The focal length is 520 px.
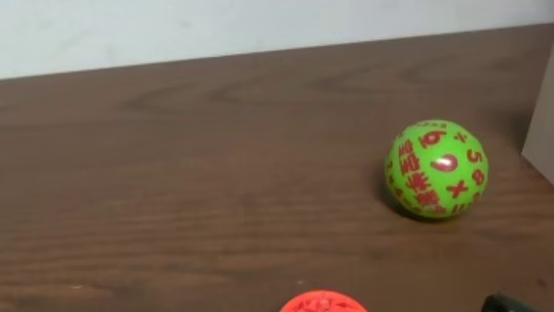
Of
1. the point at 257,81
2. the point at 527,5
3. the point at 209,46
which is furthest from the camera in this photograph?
the point at 527,5

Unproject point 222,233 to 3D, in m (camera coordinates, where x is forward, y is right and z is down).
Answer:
(0.358, -0.039, 0.054)

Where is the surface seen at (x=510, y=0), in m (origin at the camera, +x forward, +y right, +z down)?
(0.639, 0.277, -0.186)

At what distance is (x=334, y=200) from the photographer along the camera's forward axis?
389 millimetres

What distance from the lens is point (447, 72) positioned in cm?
56.7

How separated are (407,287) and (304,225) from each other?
0.080 m

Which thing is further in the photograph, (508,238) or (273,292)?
(508,238)

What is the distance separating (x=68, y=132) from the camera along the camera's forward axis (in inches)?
18.47

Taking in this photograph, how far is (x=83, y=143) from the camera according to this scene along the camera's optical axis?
1.487 ft

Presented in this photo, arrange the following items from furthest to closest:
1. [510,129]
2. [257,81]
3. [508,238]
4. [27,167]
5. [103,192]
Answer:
[257,81] → [510,129] → [27,167] → [103,192] → [508,238]

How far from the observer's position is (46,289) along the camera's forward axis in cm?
31.4

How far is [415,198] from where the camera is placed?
344mm

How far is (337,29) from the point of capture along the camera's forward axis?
61.2 cm

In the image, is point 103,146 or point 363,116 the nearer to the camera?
point 103,146

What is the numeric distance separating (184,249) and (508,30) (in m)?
0.520

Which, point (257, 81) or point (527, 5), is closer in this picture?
point (257, 81)

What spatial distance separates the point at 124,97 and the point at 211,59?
125mm

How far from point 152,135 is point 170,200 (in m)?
0.098

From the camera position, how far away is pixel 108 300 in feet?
1.010

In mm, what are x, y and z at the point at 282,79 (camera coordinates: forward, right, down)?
(554, 5, -82)

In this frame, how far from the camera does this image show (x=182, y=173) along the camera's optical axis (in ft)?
1.368

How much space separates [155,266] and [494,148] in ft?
0.962

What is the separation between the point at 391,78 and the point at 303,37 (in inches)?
4.69
